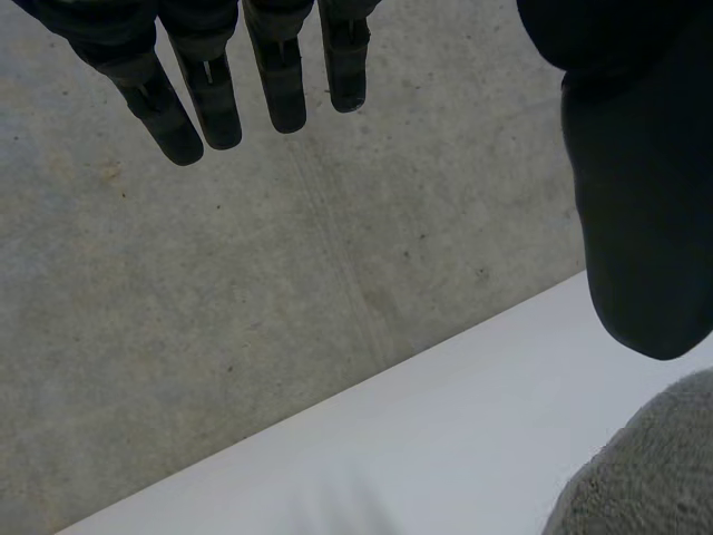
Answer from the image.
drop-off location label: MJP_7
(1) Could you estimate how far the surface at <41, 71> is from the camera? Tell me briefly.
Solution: Looks like 0.556 m.
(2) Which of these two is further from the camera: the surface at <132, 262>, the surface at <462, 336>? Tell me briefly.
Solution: The surface at <462, 336>, I'd say.
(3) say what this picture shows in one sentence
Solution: A black robotic hand is held over a bare concrete surface and a smooth white surface, with something grey and fuzzy in the lower right corner.
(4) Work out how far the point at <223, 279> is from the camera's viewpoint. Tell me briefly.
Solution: About 0.614 m from the camera.
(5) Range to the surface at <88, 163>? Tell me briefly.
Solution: 0.570 m or so.
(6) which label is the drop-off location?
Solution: MJP_7
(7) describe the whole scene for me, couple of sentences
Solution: Four black robot fingers come in from the top and a thicker black digit comes down on the right. Behind them is a speckled grey concrete surface, with a plain white surface cutting diagonally across the bottom. A grey, fuzzy item is partly visible in the bottom right corner, and the hand isn't holding anything in view.
